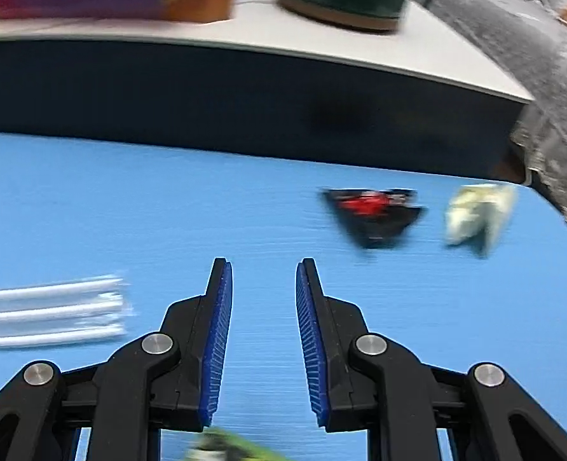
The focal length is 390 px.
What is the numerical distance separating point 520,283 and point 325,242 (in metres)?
0.17

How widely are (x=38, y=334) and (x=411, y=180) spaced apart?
32.3cm

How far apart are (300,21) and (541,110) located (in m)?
0.86

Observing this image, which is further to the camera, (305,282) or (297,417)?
(297,417)

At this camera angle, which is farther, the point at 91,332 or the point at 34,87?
the point at 34,87

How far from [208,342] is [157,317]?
14.3cm

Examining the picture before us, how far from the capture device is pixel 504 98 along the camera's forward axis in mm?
307

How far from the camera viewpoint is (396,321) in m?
0.24

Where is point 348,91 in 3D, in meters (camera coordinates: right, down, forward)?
(0.053, -0.110, 0.297)

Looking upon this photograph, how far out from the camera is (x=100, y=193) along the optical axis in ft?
0.89

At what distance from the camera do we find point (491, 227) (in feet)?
0.93

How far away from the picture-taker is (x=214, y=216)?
0.28m

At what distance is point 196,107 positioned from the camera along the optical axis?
0.30m

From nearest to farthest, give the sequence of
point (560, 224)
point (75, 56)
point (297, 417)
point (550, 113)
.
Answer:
point (297, 417) → point (75, 56) → point (560, 224) → point (550, 113)

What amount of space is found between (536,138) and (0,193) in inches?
44.18

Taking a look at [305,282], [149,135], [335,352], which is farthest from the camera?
[149,135]

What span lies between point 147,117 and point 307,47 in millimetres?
144

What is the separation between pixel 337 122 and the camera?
31.7 cm

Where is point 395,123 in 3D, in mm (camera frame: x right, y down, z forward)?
(98, -91, 321)

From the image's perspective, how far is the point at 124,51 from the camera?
0.849 ft

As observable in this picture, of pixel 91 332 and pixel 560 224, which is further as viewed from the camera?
pixel 560 224

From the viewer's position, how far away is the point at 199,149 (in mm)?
328

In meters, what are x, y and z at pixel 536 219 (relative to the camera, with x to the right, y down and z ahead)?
(0.264, -0.002, 0.349)
